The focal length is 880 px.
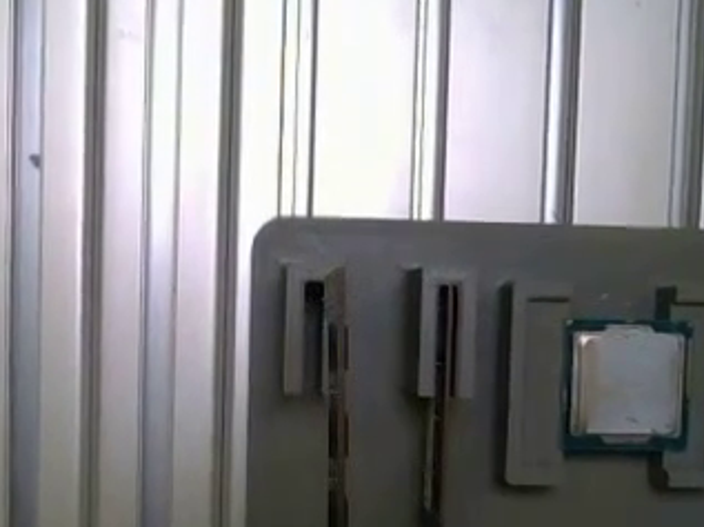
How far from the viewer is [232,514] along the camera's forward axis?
25.0cm

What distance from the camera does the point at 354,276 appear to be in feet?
0.819

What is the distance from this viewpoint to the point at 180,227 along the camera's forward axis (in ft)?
0.841

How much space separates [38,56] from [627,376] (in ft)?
0.628

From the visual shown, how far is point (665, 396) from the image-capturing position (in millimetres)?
251

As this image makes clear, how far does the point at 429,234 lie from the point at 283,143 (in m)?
0.050

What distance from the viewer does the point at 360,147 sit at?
26.4 cm

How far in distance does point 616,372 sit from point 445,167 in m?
0.076

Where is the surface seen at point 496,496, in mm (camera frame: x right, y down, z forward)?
(42, 68, 255)

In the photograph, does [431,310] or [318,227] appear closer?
[431,310]

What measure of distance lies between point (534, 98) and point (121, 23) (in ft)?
0.403

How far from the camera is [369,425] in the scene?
0.820ft

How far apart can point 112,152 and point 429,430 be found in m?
0.121

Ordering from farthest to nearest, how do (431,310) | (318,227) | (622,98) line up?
(622,98)
(318,227)
(431,310)

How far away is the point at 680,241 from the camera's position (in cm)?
26.7

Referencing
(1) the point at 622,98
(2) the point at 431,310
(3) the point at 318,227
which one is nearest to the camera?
(2) the point at 431,310

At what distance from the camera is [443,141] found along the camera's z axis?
0.877 ft

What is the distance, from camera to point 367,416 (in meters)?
0.251

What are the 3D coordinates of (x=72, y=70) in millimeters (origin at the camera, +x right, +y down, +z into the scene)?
(-81, -56, 256)

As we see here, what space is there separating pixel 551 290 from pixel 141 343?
0.118 m

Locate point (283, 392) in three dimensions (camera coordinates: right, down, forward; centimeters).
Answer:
(-2.0, 3.7, 24.8)

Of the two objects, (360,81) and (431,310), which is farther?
(360,81)
